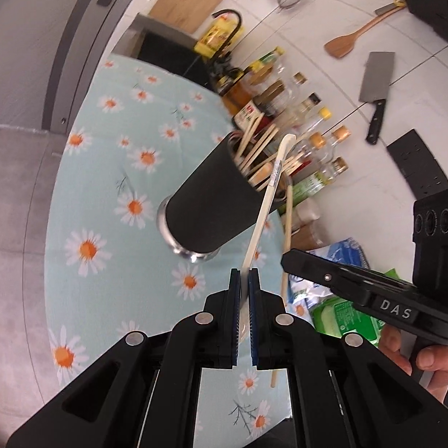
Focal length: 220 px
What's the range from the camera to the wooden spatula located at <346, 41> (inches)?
18.7 in
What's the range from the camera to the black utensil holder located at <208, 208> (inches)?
10.1 in
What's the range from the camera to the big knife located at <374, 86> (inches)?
16.7 in
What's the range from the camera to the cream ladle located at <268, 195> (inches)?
6.0 in
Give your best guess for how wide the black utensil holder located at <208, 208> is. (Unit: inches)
3.8 in
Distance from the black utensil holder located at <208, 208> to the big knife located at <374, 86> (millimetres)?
520 mm
